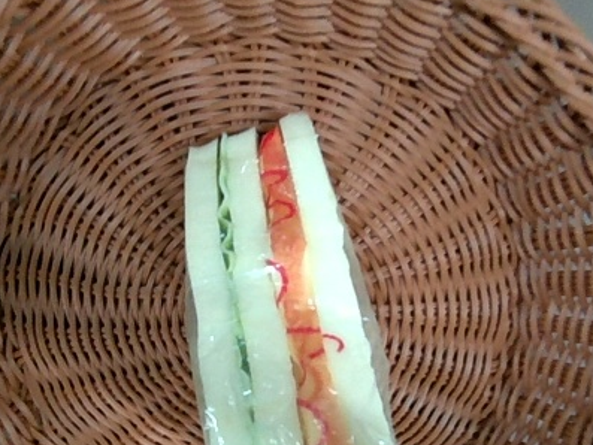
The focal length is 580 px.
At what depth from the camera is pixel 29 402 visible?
0.803 ft

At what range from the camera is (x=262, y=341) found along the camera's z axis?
0.160 meters

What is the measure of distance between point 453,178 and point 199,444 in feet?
0.509

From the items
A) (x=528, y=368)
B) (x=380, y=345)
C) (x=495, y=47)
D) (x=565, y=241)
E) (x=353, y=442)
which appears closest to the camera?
(x=353, y=442)

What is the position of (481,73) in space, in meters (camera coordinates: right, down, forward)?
(0.064, -0.051, 0.209)

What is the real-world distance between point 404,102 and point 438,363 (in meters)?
0.108

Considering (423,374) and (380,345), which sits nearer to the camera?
(380,345)

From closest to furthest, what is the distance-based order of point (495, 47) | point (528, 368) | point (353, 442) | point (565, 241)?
point (353, 442), point (495, 47), point (565, 241), point (528, 368)

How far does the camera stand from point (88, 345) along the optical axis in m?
0.236

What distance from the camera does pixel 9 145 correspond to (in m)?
0.218

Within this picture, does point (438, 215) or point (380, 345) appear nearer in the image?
point (380, 345)

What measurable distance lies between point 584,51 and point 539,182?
49 mm

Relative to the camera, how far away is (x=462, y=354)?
0.243m

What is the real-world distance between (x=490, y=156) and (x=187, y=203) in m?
0.121

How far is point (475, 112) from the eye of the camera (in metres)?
0.223

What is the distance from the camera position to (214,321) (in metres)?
0.166

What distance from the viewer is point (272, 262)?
174 millimetres

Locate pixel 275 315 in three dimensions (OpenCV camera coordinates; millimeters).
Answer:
(-6, 27, 164)

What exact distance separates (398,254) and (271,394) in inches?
3.96

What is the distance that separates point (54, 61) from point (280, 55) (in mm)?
81

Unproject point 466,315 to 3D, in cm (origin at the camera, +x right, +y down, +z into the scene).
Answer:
(7.1, 3.9, 24.1)

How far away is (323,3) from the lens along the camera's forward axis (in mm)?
207
